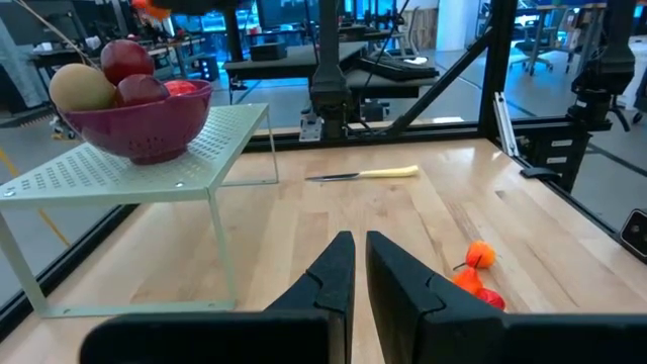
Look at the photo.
In this image, is the olive-brown kiwi @ (82, 86) over 70 centimetres away from the camera?
No.
From where the camera stands, is the point at (485, 159) or the point at (481, 244) closer?
The point at (481, 244).
Estimate the camera's range to the point at (325, 190). A rough figure will do. Spell it out.
Fifty-nine centimetres.
Please compute the straight-line distance between the point at (217, 331) and the olive-brown kiwi @ (82, 86). A rough figure will do. Spell it out.
Thirty-five centimetres.
